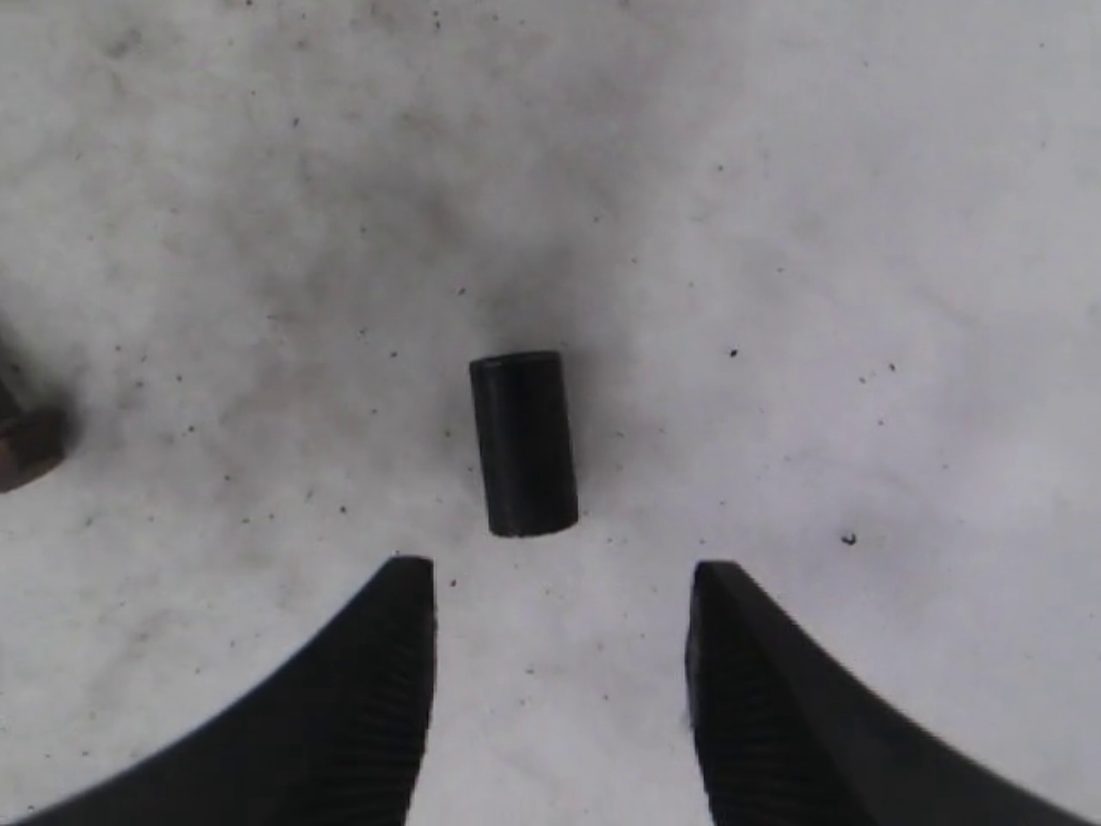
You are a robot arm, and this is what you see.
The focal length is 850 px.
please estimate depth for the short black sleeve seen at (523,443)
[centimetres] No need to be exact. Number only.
15

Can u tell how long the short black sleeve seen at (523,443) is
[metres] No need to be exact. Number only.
0.03

